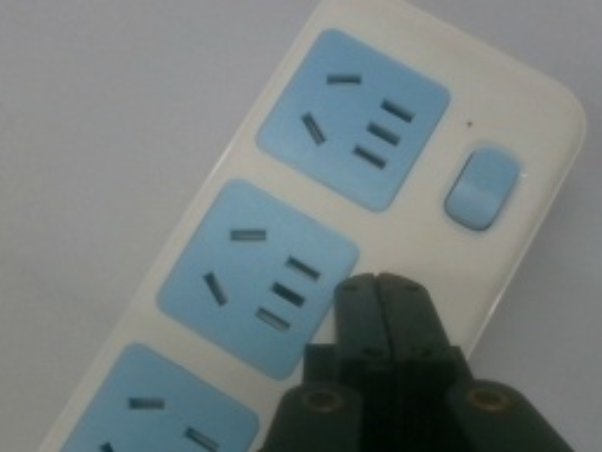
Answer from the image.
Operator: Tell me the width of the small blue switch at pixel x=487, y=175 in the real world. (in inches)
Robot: Roughly 0.4 in.
